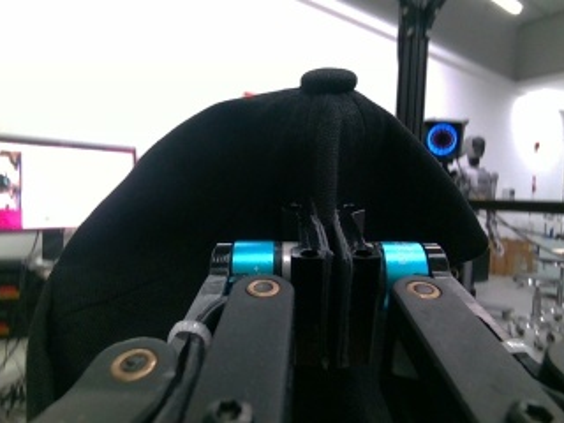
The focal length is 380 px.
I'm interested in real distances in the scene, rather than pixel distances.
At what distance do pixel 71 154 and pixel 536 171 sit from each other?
240.65 inches

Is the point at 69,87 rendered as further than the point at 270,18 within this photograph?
No

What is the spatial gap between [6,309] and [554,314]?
448.9 centimetres

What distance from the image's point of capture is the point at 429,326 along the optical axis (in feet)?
0.206

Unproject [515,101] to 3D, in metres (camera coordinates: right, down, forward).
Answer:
(3.325, -1.569, 5.409)

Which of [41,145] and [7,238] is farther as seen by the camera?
[7,238]

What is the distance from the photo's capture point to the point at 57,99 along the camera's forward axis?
2.719 m

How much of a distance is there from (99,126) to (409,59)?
2302mm

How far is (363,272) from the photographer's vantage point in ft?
0.282

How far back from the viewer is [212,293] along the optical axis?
0.080 m

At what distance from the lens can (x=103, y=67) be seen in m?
2.846

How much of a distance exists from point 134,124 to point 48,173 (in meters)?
1.578

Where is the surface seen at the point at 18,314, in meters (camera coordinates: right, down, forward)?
(-1.655, 0.648, 2.385)

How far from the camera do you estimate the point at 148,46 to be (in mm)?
2997

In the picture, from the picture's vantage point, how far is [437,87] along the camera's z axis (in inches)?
180.96

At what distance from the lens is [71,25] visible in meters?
2.716

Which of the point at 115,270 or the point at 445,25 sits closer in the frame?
the point at 115,270
